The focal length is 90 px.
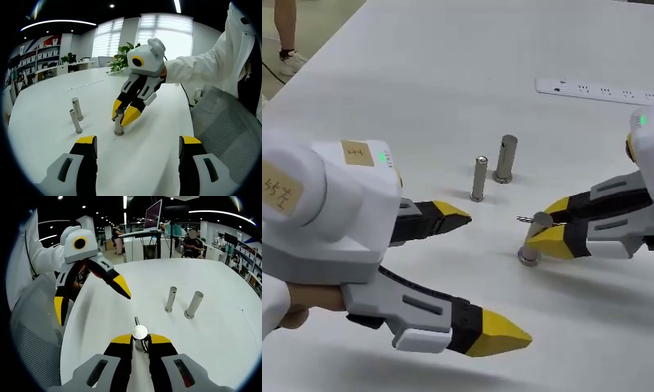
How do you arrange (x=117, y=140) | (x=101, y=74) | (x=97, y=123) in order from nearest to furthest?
(x=117, y=140)
(x=97, y=123)
(x=101, y=74)

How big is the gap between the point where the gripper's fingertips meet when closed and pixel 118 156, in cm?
7.2

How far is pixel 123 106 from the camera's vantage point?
0.195m

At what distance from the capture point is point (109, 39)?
9.119ft

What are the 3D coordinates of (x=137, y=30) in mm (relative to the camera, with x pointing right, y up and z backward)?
(28, 2220, -2148)

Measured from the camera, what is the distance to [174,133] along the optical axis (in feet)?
0.715

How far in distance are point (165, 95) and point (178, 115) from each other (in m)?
0.202

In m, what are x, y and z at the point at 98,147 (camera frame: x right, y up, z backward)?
(-0.079, -0.101, -0.151)

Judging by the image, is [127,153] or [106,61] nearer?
[127,153]

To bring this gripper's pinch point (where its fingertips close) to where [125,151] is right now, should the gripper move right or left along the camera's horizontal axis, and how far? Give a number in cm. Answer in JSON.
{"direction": "left", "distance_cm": 2.7}

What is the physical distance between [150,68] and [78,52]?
5862 millimetres

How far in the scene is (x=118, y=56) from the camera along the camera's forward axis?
0.810m

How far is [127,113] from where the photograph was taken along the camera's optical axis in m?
0.174

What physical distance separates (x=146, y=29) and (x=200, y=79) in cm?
278.2

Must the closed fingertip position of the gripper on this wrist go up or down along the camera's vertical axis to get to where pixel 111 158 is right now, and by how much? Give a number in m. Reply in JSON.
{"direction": "down", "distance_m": 0.055}

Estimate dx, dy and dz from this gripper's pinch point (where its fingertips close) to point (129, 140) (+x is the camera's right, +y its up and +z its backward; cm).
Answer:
(-1.9, -3.5, -7.0)

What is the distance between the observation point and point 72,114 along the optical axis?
14.3 centimetres

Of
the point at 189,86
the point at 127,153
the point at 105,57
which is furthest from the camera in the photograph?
the point at 189,86

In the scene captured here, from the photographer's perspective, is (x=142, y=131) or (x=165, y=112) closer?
(x=142, y=131)

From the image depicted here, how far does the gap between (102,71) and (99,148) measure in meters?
0.943

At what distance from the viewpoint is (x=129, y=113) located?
0.172 meters

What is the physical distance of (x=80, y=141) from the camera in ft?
0.251

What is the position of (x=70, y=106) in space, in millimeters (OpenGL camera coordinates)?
(-242, -26, -249)

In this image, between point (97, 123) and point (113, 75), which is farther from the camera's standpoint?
point (113, 75)

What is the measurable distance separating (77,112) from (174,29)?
2.810m

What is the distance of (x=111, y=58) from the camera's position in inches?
67.40

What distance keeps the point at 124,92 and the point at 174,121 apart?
194 mm
